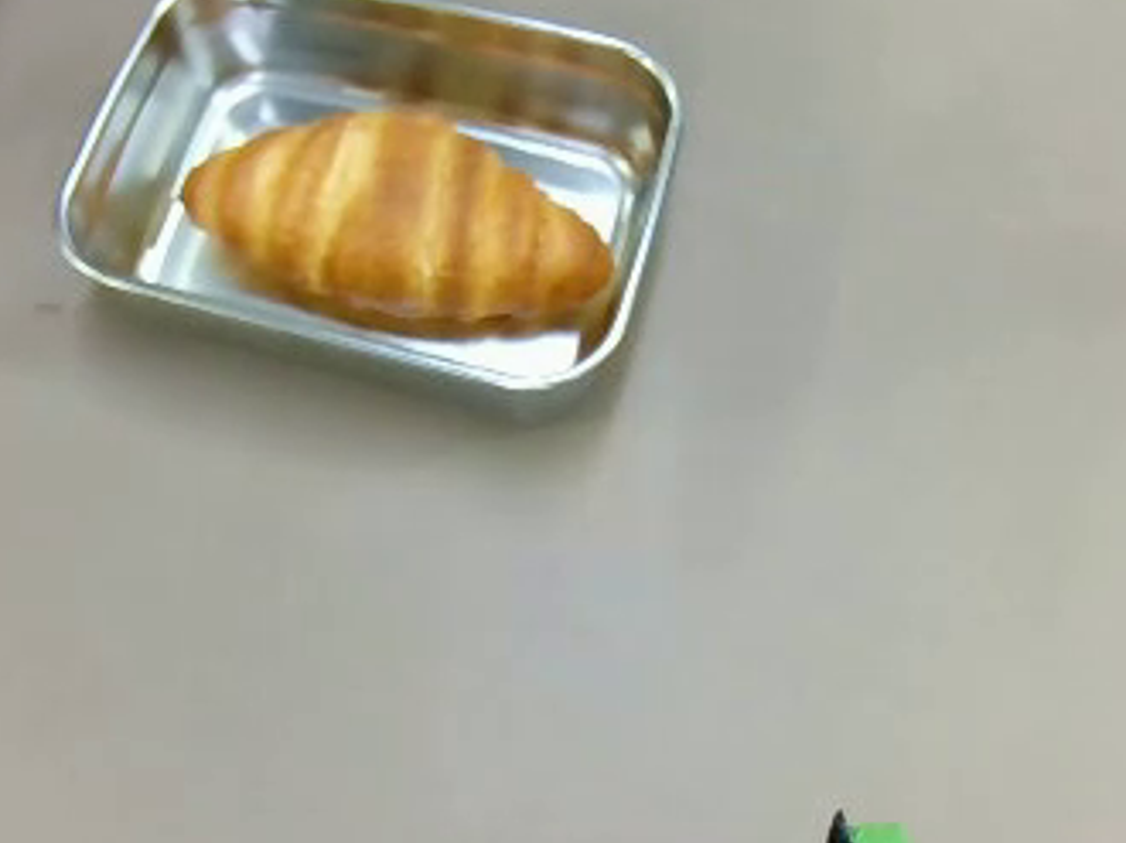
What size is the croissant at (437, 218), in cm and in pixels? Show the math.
True size ≈ 13.6 cm
Endpoints: (185, 208), (584, 224)
Size in the image = √((584 − 185)² + (224 − 208)²) = 399 px
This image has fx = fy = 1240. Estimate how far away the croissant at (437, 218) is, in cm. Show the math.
Depth = focal length × true size ÷ size in the image = 1240 × 13.6 ÷ 399 = 42.3 cm
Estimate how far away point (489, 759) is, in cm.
38.0
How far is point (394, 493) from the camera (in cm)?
40.5
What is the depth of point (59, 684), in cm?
39.3
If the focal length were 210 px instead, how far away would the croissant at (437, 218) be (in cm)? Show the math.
Depth = focal length × true size ÷ size in the image = 210 × 13.6 ÷ 399 = 7.2 cm
